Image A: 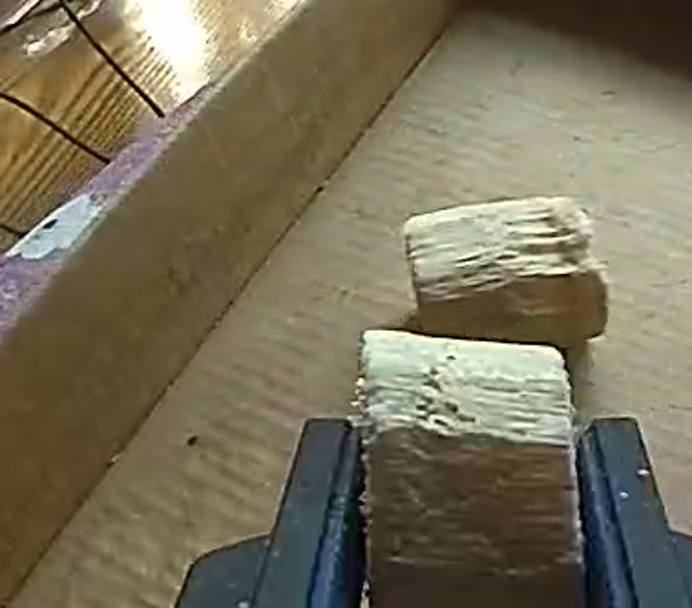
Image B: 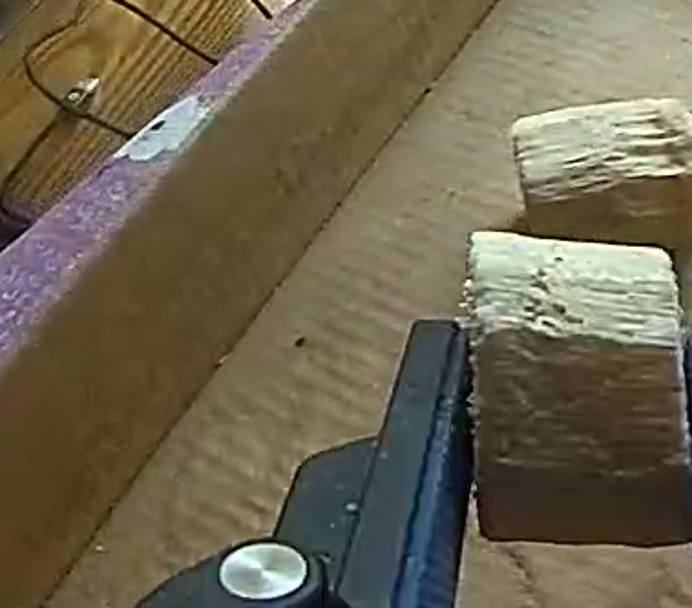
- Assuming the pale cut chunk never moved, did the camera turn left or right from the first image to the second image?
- Left
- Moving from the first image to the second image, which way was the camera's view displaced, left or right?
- Left
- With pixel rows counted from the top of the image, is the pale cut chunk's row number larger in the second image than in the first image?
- No
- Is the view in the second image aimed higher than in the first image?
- No
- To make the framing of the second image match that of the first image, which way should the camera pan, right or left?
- Right
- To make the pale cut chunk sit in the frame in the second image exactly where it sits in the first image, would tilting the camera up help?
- Yes
